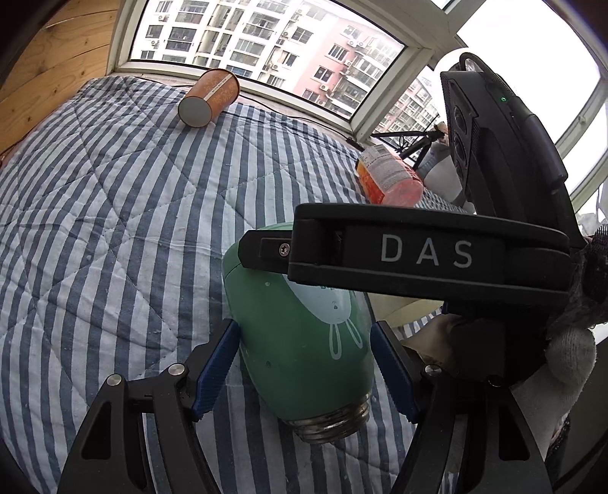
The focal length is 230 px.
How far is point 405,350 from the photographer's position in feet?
0.286

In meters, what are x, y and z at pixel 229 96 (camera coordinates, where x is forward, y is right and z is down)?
(0.261, -0.107, -0.231)

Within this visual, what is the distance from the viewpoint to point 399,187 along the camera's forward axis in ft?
0.991

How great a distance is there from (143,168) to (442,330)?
0.272 metres

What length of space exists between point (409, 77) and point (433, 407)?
64.8cm

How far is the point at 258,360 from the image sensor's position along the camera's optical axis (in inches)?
4.13

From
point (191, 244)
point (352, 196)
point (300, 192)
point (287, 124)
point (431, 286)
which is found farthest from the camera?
point (287, 124)

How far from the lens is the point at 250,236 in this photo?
0.354ft

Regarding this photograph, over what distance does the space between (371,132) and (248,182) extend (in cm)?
47.0

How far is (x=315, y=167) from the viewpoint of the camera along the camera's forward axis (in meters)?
0.331

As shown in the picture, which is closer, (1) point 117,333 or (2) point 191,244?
(1) point 117,333

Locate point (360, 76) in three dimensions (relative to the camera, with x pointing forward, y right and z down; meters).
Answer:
(0.454, 0.142, -0.467)

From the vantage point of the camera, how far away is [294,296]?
4.19 inches

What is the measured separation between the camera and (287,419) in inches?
3.84

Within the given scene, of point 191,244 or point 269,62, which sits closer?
point 191,244

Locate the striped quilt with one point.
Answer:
(95, 197)

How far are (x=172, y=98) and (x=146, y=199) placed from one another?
23.5 centimetres

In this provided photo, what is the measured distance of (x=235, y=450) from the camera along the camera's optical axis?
104 mm

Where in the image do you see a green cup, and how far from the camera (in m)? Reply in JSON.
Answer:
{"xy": [304, 342], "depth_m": 0.098}
